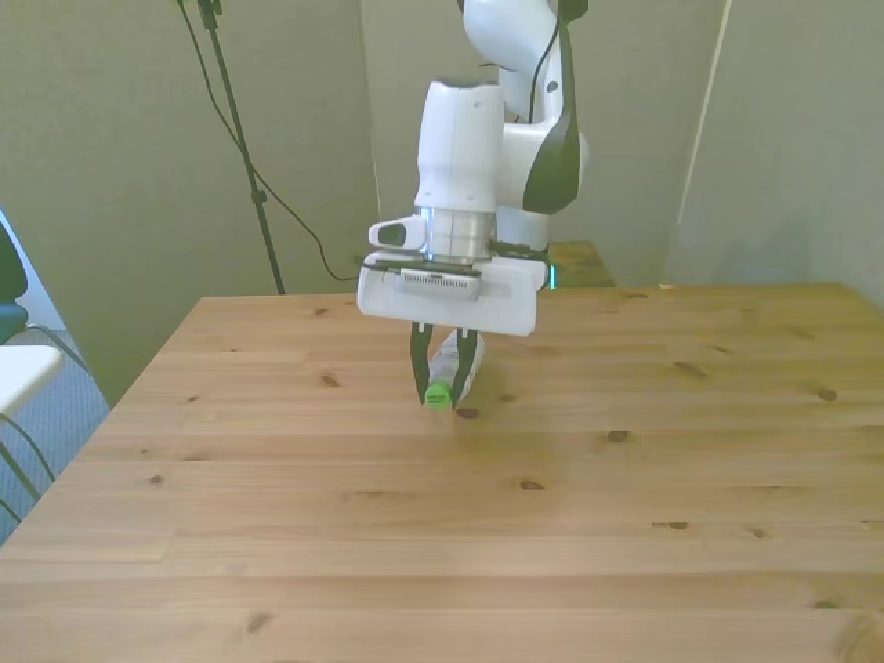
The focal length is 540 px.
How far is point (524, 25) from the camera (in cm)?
65.0
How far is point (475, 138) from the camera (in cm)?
51.8
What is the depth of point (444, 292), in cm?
58.1
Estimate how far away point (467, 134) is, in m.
0.52
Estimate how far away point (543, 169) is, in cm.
58.3
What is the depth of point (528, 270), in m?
0.56
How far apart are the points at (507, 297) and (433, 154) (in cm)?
16.3
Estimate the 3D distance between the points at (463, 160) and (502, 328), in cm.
17.5
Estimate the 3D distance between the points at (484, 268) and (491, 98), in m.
0.16
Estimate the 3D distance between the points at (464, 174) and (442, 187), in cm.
2.5
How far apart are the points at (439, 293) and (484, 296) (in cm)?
4.8
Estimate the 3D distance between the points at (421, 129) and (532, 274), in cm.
18.4
